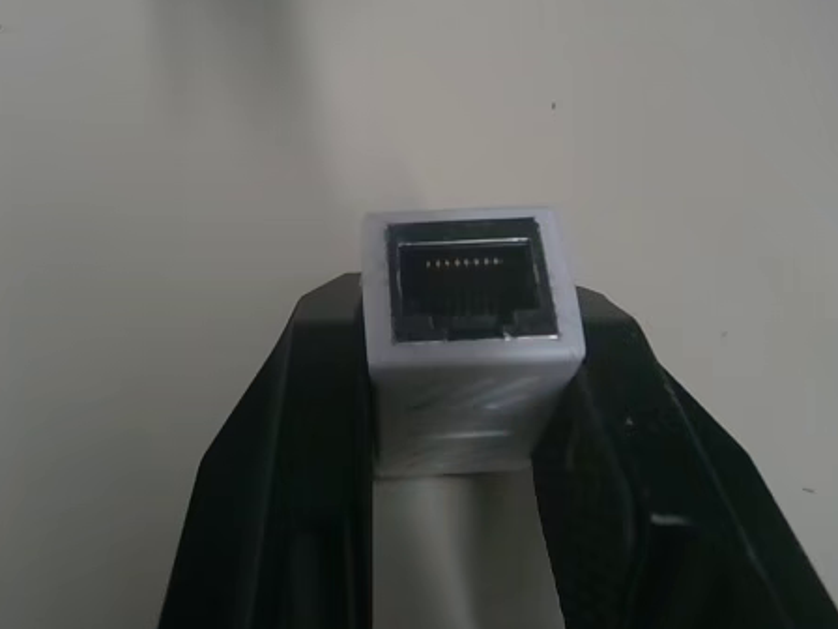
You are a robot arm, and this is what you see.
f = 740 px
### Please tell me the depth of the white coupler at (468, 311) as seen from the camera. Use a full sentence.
The range from the camera to the white coupler at (468, 311) is 7.1 cm.

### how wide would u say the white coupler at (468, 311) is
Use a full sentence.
The real-world width of the white coupler at (468, 311) is close to 2.1 cm.

